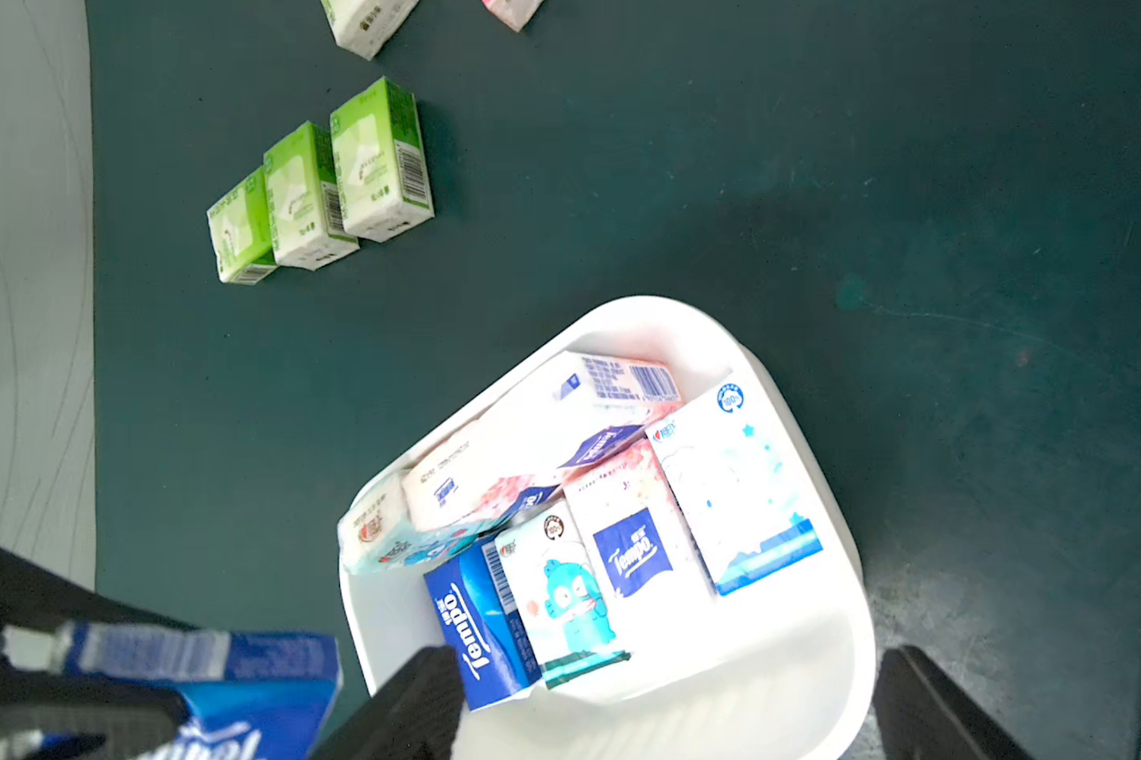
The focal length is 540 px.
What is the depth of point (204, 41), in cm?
45.6
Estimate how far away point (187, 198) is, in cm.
46.7
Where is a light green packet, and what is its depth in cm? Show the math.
Location: (377, 128)
Endpoints: (337, 166), (423, 153)
Apparent span = √((423 - 337)² + (166 - 153)²) = 87 px
Physical span ≈ 5.4 cm
Distance = focal length × physical span / apparent span = 540 × 5.4 / 87 = 33.5 cm
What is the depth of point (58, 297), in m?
0.548
